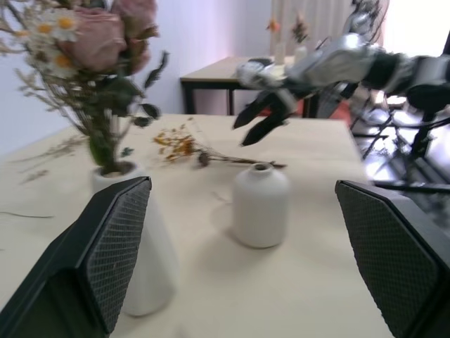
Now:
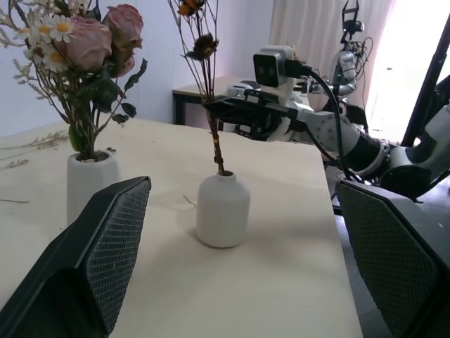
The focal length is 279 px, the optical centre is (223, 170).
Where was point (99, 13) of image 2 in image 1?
[104, 1]
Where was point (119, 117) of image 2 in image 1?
[142, 120]
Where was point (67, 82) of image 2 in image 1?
[79, 88]
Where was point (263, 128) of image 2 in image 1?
moved
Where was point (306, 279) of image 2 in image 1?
hidden
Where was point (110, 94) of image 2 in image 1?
[128, 95]
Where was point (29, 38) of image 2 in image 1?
[30, 42]
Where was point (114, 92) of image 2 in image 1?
[133, 93]
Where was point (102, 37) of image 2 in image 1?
[113, 29]
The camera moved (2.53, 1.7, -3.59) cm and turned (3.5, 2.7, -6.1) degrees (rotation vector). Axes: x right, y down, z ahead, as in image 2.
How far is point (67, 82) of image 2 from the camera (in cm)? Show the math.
In image 1: (79, 88)
Lens distortion: small
Without the rotation = (79, 88) rotated by (-3.5, -2.7, 6.1) degrees = (74, 89)
Disparity in x = 74 - 67 = 7 px, too small to triangulate
Depth by eye ≈ 24.7 cm
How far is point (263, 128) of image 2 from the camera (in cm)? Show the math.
In image 1: it moved, so can't triangulate
Depth by eye ≈ 36.0 cm
